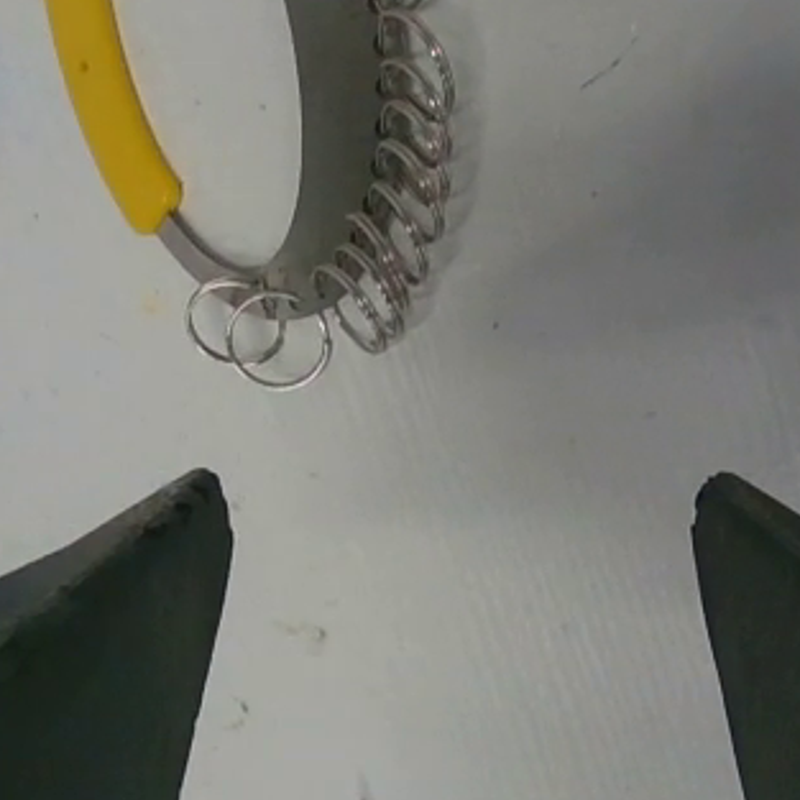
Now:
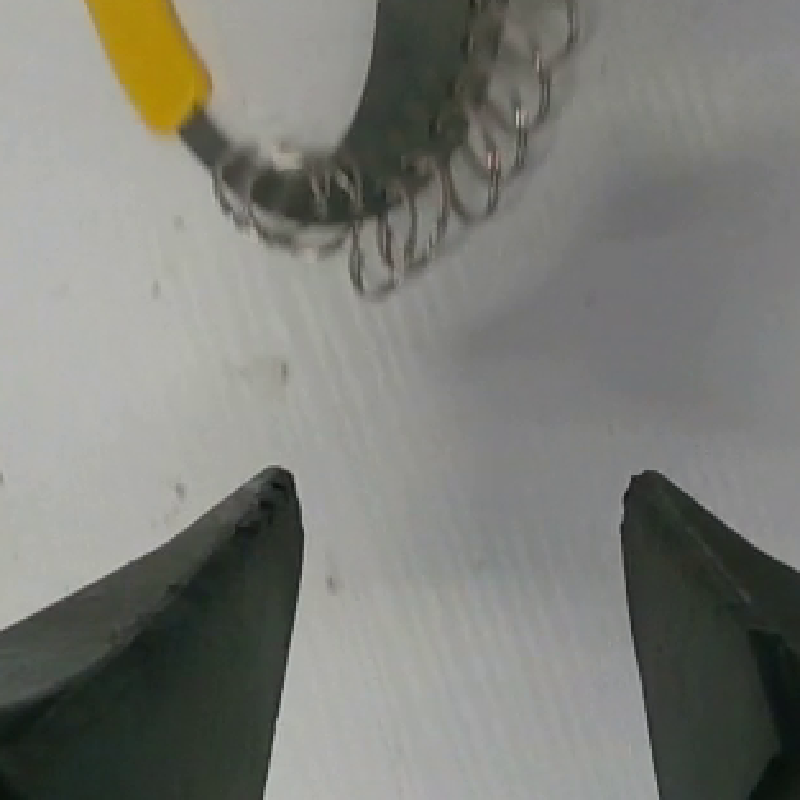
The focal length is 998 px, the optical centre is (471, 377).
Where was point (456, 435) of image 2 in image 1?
[463, 713]
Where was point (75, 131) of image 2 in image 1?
[154, 425]
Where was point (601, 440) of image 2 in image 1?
[582, 740]
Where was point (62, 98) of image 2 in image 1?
[143, 398]
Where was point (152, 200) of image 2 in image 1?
hidden
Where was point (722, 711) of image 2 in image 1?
on the gripper
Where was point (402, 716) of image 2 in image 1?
out of view
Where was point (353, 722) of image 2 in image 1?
out of view
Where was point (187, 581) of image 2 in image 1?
on the gripper
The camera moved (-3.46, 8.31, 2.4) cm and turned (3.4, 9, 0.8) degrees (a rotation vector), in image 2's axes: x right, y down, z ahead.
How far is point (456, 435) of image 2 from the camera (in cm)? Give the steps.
Match in image 1: (463, 713)
Lens distortion: small
Without the rotation = (463, 713) rotated by (-3.4, -9, -0.8) degrees = (308, 787)
Parallax in y = 787 − 435 = 352 px
Pixels from centre = 787 − 377 = 410 px
Depth = (focal length × move down − pixels from centre × move ahead) ÷ parallax = (998 × 8.31 − 410 × 2.4) ÷ 352 = (8293.38 − 984) ÷ 352 = 7309.38 ÷ 352 = 20.8 cm
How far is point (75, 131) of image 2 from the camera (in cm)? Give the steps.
Match in image 1: (154, 425)
Lens distortion: small
Without the rotation = (154, 425) rotated by (-3.4, -9, -0.8) degrees = (-30, 496)
Parallax in y = 496 − 131 = 365 px
Pixels from centre = 496 − 377 = 119 px
Depth = (focal length × move down − pixels from centre × move ahead) ÷ parallax = (998 × 8.31 − 119 × 2.4) ÷ 365 = (8293.38 − 285.6) ÷ 365 = 8007.78 ÷ 365 = 21.9 cm
